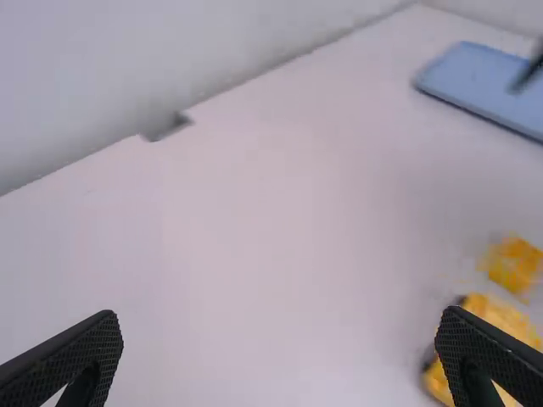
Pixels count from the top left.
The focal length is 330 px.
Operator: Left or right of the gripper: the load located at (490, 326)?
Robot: Right
